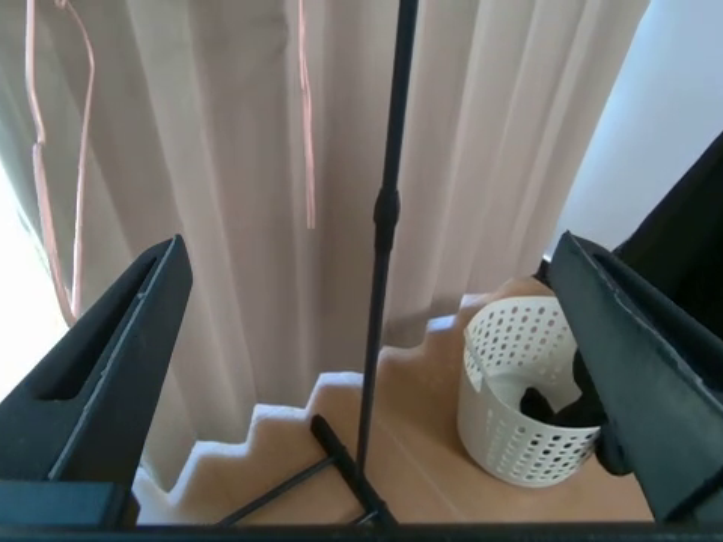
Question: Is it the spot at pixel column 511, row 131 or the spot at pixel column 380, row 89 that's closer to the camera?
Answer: The spot at pixel column 380, row 89.

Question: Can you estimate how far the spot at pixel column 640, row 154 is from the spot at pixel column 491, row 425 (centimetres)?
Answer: 85 cm.

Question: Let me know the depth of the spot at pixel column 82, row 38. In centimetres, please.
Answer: 55 cm.

